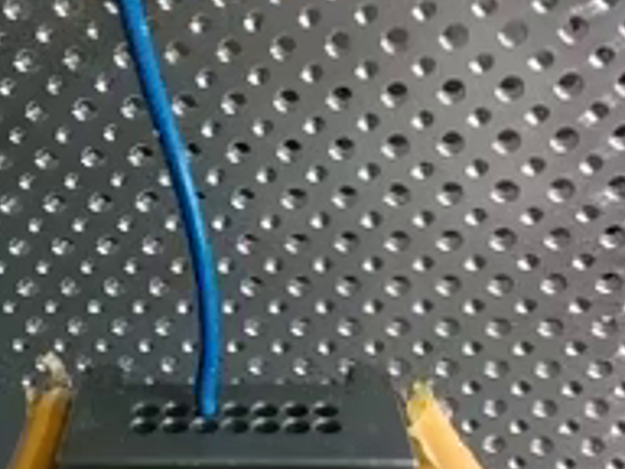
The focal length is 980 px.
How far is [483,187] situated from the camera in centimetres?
38.2

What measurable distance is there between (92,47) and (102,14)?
1.3cm

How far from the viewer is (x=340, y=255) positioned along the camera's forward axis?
400mm

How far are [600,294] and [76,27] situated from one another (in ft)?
0.75

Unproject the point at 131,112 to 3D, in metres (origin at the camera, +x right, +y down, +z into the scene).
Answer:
(-0.071, -0.048, 0.383)

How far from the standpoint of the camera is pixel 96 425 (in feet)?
0.38

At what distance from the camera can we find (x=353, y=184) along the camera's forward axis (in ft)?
1.27

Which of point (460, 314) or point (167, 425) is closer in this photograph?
point (167, 425)

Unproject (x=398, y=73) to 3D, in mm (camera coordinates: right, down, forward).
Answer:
(31, -58, 365)

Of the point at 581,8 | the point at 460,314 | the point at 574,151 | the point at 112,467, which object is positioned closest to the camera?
the point at 112,467

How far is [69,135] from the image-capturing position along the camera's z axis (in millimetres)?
391

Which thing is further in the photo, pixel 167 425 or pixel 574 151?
pixel 574 151

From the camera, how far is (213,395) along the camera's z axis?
0.397 ft

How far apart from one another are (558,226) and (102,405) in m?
0.29

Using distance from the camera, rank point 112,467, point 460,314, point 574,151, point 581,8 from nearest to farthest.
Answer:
point 112,467 < point 581,8 < point 574,151 < point 460,314

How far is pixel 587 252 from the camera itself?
0.39m

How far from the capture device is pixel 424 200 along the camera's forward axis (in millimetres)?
387

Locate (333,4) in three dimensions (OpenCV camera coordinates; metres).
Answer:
(0.007, -0.081, 0.357)

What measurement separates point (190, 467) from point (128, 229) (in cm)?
30.3

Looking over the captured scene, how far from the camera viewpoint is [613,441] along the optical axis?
0.43 meters

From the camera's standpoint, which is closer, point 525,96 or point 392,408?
point 392,408

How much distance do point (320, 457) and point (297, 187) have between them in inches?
11.06

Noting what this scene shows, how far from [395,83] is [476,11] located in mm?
37
